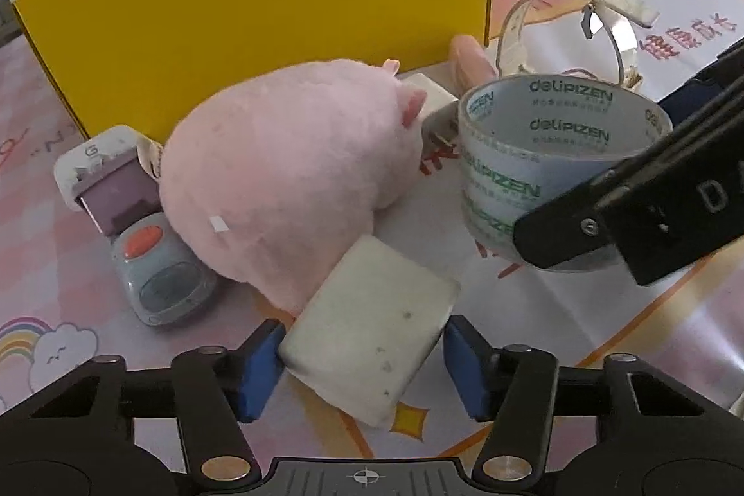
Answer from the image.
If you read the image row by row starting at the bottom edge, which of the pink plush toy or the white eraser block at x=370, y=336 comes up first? the white eraser block
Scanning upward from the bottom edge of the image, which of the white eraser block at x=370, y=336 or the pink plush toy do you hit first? the white eraser block
